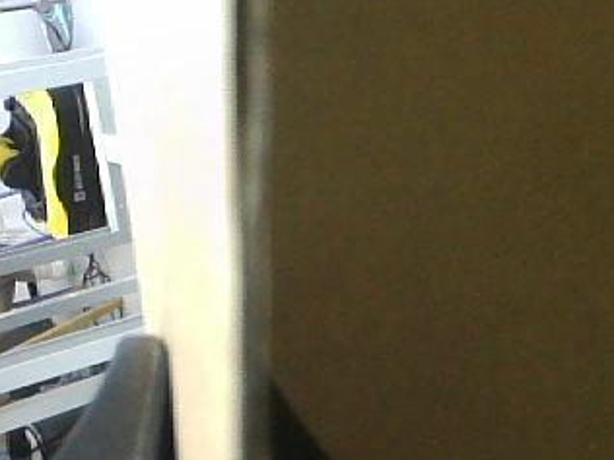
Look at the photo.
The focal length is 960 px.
Depth comparison of pixel (121, 429) and pixel (65, 348): the farther is pixel (65, 348).
Judging by eye, pixel (181, 377) is 10 cm from the camera.
Pixel (306, 459) is at a depth of 9 cm.
The distance separating pixel (306, 459) and pixel (121, 429) is roughly 2 cm.
From pixel (181, 377) to pixel (65, 348) it is 191 cm.
Relative to the camera, pixel (70, 65) sits at a depth of 186 cm.
